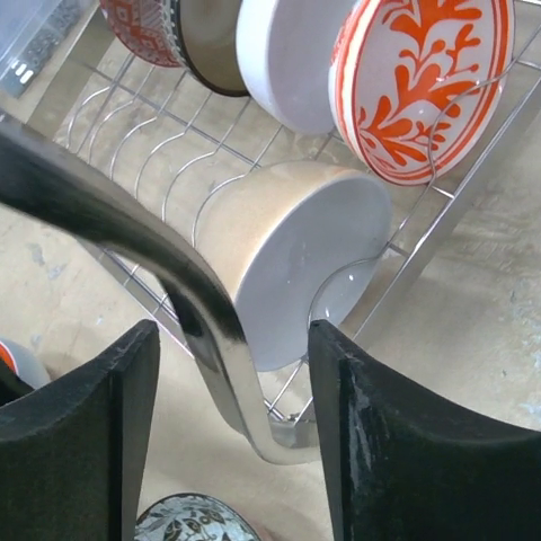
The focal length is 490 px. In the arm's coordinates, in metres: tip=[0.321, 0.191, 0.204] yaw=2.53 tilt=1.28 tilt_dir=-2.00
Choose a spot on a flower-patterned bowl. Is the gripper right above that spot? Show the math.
Flower-patterned bowl: pixel (420, 47)
Where the gripper would land: (393, 389)
Gap right in the image ≈ 0.057 m
Gap up in the image ≈ 0.146 m
Image right, in the arm's axes = (cos(yaw), sin(yaw)) = (cos(2.53), sin(2.53)) = (-0.819, 0.574)
Image up, in the arm's axes = (-sin(yaw), cos(yaw)) = (-0.574, -0.819)
Move = gap right × image right + gap up × image up = 0.057 × (-0.819, 0.574) + 0.146 × (-0.574, -0.819) = (-0.130, -0.087) m
New position = tip + move = (0.321, 0.191) + (-0.130, -0.087) = (0.191, 0.104) m
Distance to move = √((-0.130)² + (-0.087)²) = 0.156 m
Lined up (within 0.02 m)? 0.156 ≥ 0.02, so no
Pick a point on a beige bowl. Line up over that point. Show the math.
Beige bowl: pixel (298, 220)
Where the gripper would land: (393, 389)
Gap right in the image ≈ -0.001 m
Gap up in the image ≈ 0.060 m
Image right, in the arm's axes = (cos(yaw), sin(yaw)) = (cos(2.53), sin(2.53)) = (-0.819, 0.574)
Image up, in the arm's axes = (-sin(yaw), cos(yaw)) = (-0.574, -0.819)
Move = gap right × image right + gap up × image up = -0.001 × (-0.819, 0.574) + 0.060 × (-0.574, -0.819) = (-0.034, -0.050) m
New position = tip + move = (0.321, 0.191) + (-0.034, -0.050) = (0.287, 0.141) m
Distance to move = √((-0.034)² + (-0.050)²) = 0.060 m
Lined up before the move (within 0.02 m)? 0.060 ≥ 0.02, so no
